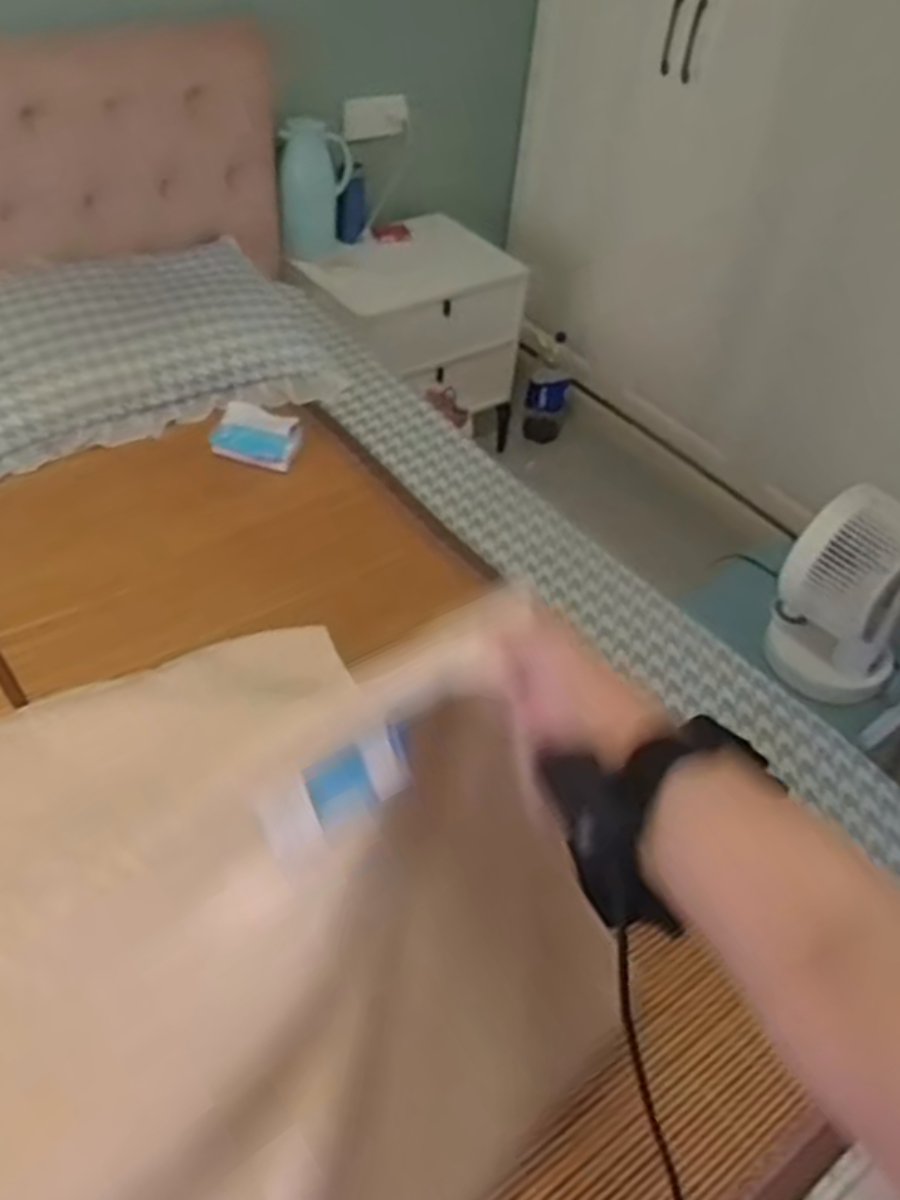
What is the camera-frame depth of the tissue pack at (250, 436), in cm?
187.4
